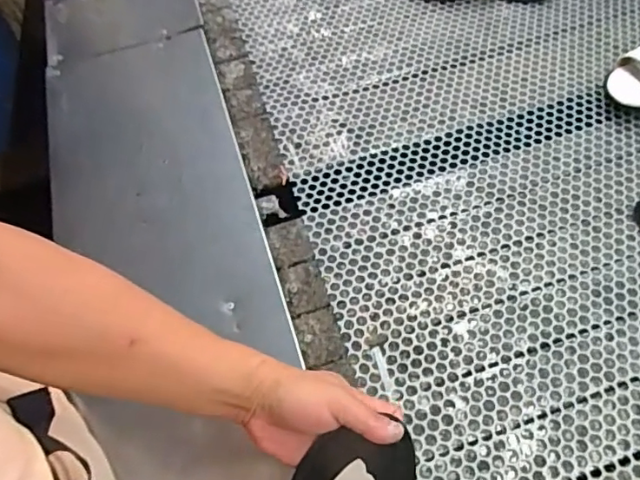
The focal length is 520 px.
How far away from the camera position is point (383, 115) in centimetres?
75.3

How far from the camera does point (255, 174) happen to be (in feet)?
2.365

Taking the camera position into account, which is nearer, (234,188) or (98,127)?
(234,188)

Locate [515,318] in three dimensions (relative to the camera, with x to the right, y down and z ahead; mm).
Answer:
(217, 87, 552)

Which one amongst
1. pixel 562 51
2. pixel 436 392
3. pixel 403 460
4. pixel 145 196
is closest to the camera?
pixel 403 460

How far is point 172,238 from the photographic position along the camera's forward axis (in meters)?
0.661

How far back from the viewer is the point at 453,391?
52.1cm

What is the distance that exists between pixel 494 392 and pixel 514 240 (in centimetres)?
19.1

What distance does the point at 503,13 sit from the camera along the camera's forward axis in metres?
0.851

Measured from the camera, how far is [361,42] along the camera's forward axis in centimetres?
85.0

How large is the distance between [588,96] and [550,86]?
5.9 cm

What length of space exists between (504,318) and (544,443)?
0.451ft

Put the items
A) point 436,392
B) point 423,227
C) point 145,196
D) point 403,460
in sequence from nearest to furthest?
1. point 403,460
2. point 436,392
3. point 423,227
4. point 145,196

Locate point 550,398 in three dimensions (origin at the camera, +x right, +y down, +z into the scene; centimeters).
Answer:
(23.5, 16.2, 50.0)

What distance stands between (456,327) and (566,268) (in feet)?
0.492

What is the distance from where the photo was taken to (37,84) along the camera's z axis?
1.345 metres

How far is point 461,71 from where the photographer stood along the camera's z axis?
0.793 m

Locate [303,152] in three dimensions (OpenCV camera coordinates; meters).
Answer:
(-0.018, -0.118, 0.732)

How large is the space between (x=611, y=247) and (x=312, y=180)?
382mm

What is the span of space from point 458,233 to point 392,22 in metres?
0.425

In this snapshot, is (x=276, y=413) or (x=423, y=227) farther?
(x=423, y=227)

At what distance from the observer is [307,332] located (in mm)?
587

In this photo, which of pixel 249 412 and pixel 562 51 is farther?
pixel 562 51
